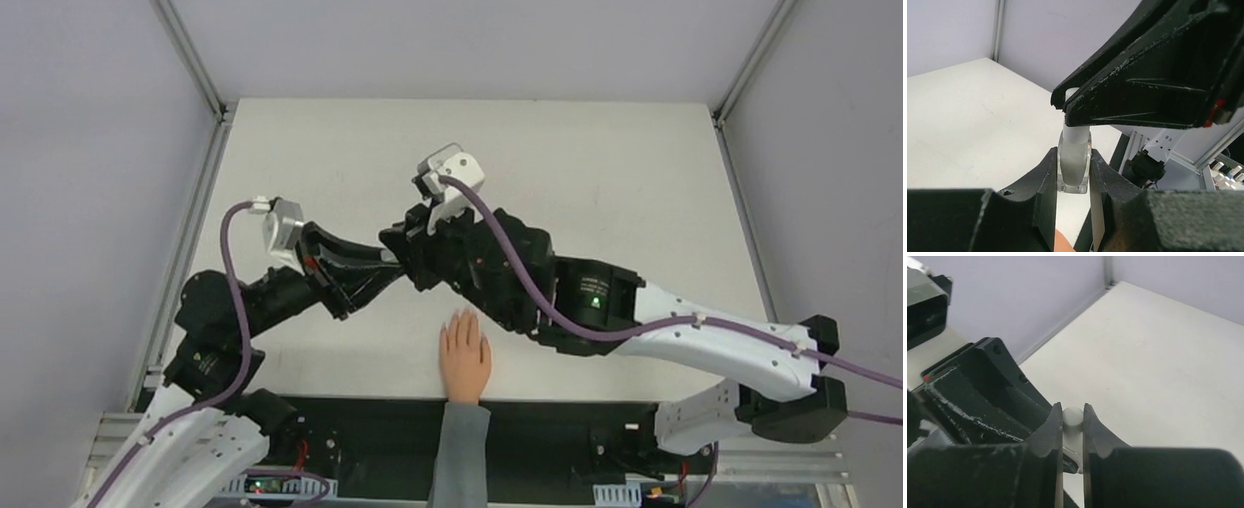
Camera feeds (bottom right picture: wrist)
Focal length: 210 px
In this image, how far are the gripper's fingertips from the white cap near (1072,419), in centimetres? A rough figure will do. 2
